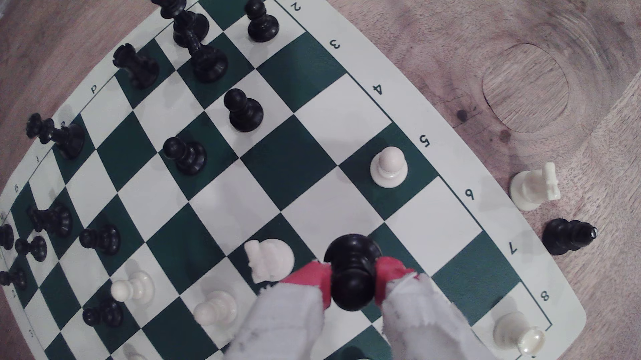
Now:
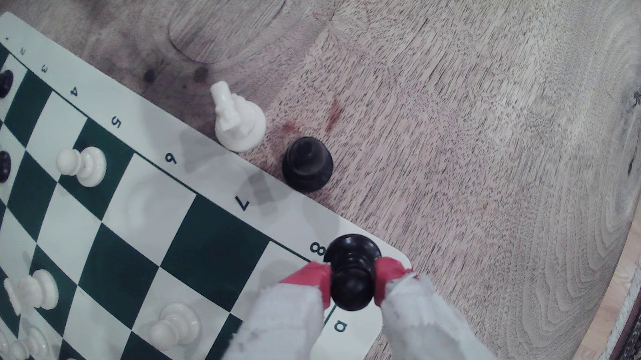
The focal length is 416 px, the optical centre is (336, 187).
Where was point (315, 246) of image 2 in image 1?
[544, 293]
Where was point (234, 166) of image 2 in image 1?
[515, 219]
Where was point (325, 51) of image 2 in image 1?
[584, 158]
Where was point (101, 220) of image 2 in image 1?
[384, 220]
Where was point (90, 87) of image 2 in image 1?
[399, 95]
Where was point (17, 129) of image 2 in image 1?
[282, 86]
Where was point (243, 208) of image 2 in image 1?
[512, 252]
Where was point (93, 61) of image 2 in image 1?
[403, 70]
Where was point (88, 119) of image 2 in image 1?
[393, 124]
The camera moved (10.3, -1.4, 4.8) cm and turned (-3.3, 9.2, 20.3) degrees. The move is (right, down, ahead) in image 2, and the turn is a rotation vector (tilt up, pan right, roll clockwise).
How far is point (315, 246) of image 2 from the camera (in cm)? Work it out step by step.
Match in image 1: (544, 293)
Lens distortion: too large to triangulate
Depth by eye: about 16.5 cm
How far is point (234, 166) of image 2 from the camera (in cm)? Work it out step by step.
Match in image 1: (515, 219)
Lens distortion: too large to triangulate
Depth by eye: about 16.6 cm
